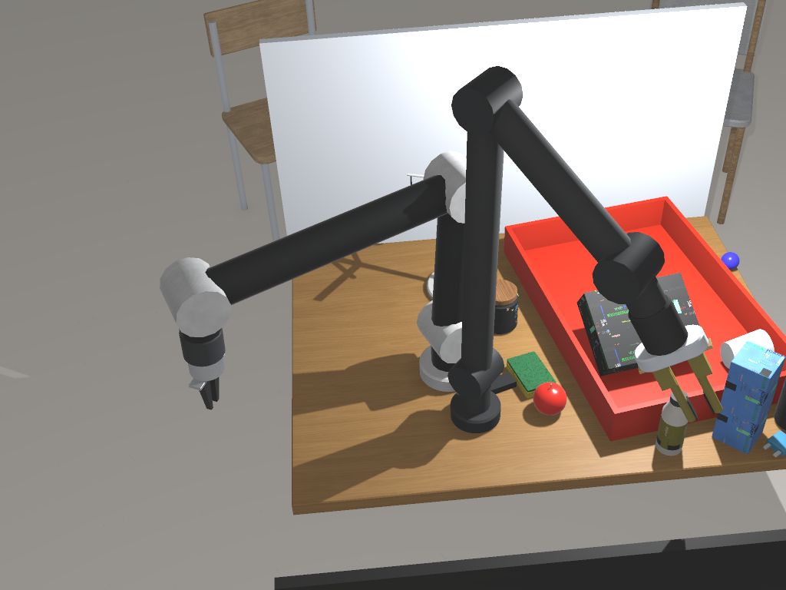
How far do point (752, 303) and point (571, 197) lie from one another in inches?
30.57

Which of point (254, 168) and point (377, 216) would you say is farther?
point (254, 168)

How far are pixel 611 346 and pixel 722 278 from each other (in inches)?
14.08

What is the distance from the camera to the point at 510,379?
1.872m

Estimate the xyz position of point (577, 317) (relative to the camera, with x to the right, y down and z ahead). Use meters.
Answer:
(0.393, 0.048, 2.022)

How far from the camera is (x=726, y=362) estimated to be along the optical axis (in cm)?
187.1

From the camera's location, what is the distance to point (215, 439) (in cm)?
298.3

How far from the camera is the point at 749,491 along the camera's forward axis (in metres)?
2.741

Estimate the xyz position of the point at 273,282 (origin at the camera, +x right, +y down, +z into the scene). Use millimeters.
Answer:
(-193, -20, 1531)

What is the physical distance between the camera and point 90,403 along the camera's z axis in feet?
10.253

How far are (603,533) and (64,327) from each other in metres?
2.012

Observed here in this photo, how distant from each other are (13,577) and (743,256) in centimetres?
271.0

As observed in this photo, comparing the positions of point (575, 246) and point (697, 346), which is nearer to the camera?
point (697, 346)

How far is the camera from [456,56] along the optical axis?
200.7 centimetres

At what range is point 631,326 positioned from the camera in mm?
1858

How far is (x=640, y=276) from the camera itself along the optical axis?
4.264 ft

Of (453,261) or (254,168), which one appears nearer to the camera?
(453,261)
